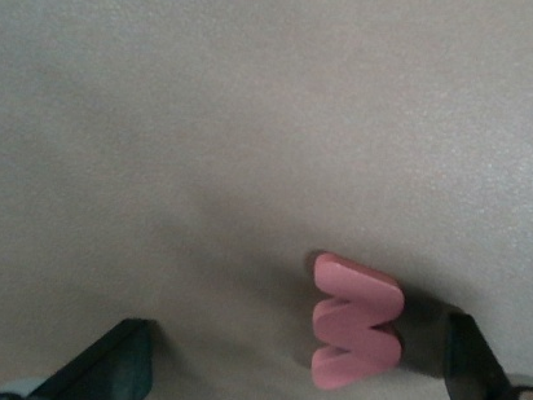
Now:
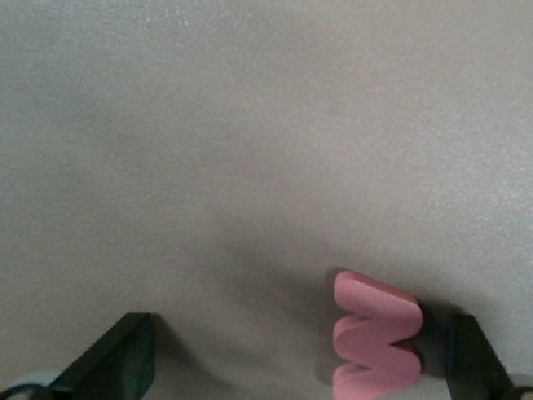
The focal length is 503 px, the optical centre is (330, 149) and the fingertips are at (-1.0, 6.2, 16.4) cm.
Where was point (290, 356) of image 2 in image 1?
[268, 340]
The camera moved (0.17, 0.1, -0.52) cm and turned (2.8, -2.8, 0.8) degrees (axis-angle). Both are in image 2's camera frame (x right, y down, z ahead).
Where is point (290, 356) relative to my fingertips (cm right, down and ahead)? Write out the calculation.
Match in image 1: (268, 340)
Lens distortion: small
Without the rotation = (268, 340) rotated by (-2.8, 2.8, -0.8) degrees = (295, 368)
Disparity in y = 368 − 356 = 12 px
Pixels from centre = 368 − 149 = 219 px
Depth = (focal length × move down − pixels from centre × move ahead) / disparity = (503 × 0.1 − 219 × (-0.52)) / 12 = (50.3 − (-113.88)) / 12 = 164.18 / 12 = 13.7 cm
Right of the camera = (x − centre x) × depth / focal length = (290 − 330) × 13.7 / 503 = -1.1 cm
Down from the camera = (y − centre y) × depth / focal length = (356 − 149) × 13.7 / 503 = 5.6 cm
Offset = (right, down, depth) − fingertips = (-1.1, 5.6, 13.7) − (-1.0, 6.2, 16.4) = (-0.1, -0.6, -2.7) cm
Is that point where the fingertips would close? maybe
